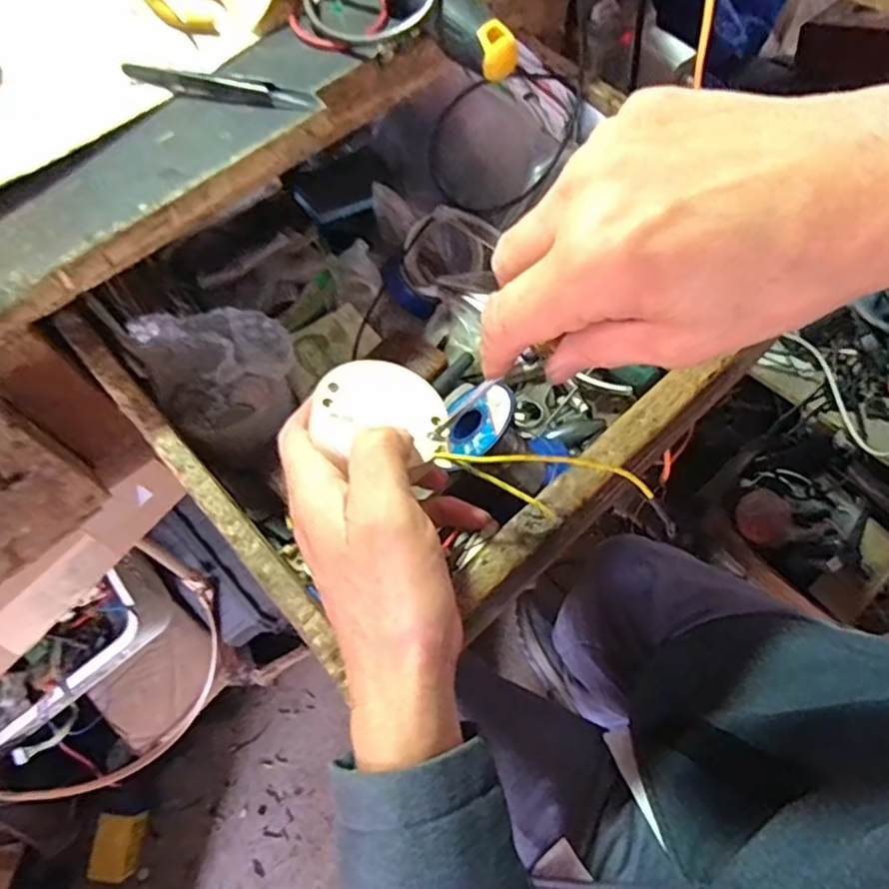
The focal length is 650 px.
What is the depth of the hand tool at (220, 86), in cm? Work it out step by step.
Opposite edges: (129, 78), (318, 99)
Actual span across the view ≈ 10.0 cm
Apparent span = √((318 - 129)² + (99 - 78)²) = 190 px
Depth = focal length × actual span / apparent span = 650 × 10.0 / 190 = 34.2 cm
